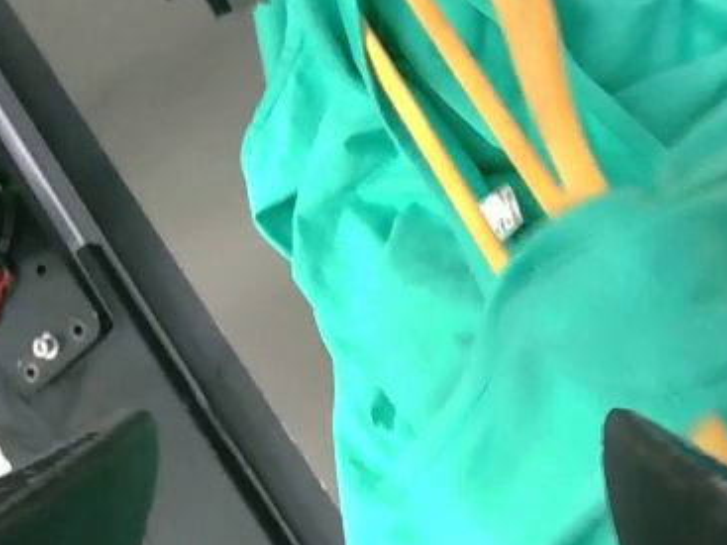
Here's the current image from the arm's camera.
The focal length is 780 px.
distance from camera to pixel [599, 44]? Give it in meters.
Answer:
0.289
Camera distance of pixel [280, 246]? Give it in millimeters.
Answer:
351
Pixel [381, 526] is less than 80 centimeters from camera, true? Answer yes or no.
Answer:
Yes.
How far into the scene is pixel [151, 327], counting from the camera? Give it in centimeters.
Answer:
42.4
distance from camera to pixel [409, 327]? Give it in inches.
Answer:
12.6
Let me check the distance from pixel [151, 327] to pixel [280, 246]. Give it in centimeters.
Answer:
11.4
